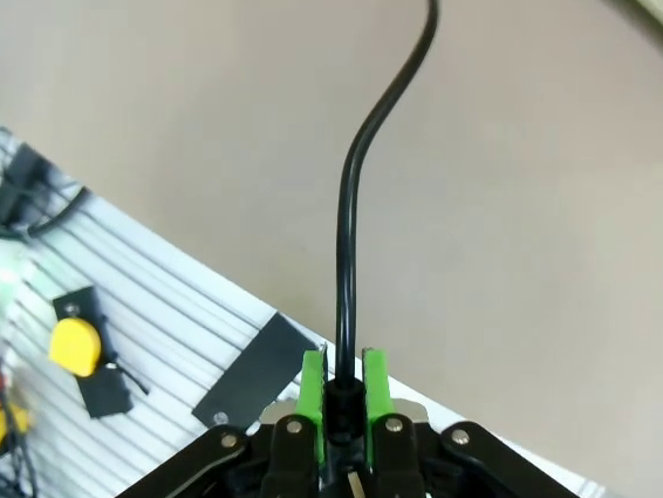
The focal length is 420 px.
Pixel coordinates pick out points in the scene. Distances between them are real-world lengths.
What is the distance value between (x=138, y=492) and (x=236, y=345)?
1.183 ft

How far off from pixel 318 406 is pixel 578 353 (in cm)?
28.1

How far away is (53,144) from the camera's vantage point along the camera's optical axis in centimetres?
28.8

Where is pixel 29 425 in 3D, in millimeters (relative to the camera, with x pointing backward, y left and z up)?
(-421, 397, -228)

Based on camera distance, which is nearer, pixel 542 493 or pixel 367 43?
pixel 542 493

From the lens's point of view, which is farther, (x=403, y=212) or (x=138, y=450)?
(x=138, y=450)

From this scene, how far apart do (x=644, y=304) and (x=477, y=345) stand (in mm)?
171

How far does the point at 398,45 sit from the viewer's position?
0.29 m

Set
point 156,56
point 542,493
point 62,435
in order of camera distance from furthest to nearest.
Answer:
point 62,435 → point 156,56 → point 542,493

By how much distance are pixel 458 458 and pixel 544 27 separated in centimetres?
35.3

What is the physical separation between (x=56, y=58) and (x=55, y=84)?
0.03 metres

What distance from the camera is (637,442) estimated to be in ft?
0.98

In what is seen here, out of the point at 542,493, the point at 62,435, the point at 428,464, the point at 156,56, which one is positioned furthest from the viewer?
the point at 62,435

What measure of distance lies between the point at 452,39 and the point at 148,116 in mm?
242

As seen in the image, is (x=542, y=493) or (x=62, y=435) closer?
(x=542, y=493)

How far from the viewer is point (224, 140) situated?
0.29 meters

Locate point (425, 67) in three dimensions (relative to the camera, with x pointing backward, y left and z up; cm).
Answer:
(-29.6, -7.1, 13.7)

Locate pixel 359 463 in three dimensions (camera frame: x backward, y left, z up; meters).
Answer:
(-0.116, -0.008, -0.064)

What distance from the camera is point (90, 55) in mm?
289

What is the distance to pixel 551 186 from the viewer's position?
0.30 meters

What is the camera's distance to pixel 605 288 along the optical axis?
30.0 centimetres

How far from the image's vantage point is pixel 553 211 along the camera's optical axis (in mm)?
298

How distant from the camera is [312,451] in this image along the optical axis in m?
0.09
